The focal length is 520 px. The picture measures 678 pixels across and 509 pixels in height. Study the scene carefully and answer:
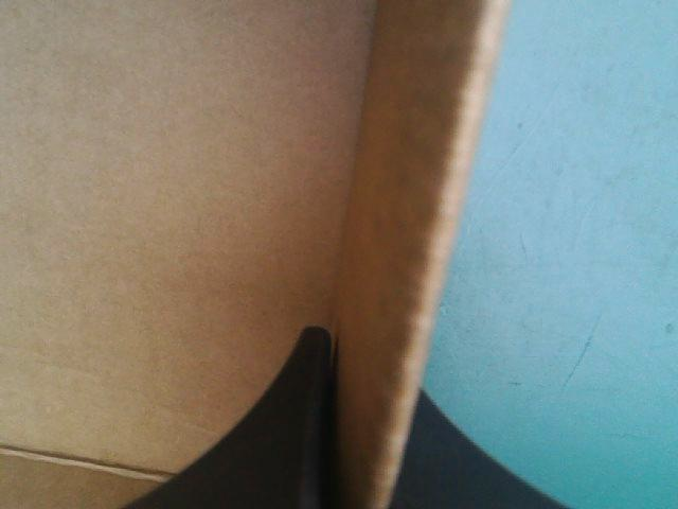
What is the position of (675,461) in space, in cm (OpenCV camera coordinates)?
(15.4, 10.6, 24.1)

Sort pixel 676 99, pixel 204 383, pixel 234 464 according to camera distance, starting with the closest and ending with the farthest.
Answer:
pixel 234 464 < pixel 204 383 < pixel 676 99

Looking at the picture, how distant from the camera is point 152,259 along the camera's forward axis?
165 millimetres

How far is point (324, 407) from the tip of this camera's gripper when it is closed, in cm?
3.0

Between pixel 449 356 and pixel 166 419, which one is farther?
pixel 449 356

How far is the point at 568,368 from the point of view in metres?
0.239

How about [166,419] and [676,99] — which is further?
[676,99]

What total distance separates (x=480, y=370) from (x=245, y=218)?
14.1 centimetres

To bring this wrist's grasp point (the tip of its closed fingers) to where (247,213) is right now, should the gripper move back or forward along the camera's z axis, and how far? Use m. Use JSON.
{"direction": "forward", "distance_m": 0.039}

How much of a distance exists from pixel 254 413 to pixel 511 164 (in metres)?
0.187

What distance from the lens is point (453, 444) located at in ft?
0.246

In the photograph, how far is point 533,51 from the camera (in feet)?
0.760

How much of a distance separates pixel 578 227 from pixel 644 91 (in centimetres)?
6.5

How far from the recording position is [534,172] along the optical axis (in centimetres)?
23.6

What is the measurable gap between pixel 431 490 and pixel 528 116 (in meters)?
0.204

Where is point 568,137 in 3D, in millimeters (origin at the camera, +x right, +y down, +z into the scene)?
(102, -41, 234)

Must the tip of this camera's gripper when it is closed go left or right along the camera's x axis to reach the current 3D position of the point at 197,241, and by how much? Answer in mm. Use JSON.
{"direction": "left", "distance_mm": 45}

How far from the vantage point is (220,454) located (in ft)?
0.233

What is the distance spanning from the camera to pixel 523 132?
235 millimetres

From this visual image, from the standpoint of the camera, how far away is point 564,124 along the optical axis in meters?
0.234

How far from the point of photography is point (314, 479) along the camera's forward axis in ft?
0.221

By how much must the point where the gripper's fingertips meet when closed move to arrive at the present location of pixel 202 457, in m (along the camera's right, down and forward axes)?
(-0.019, -0.002, -0.052)

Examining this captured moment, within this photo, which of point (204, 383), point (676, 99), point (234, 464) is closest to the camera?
point (234, 464)

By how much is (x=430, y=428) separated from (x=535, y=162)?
0.183 m

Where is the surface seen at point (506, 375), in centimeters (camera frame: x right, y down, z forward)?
(7.7, 6.7, 24.1)

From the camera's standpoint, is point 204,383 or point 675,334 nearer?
point 204,383

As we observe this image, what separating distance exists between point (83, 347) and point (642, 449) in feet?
0.787
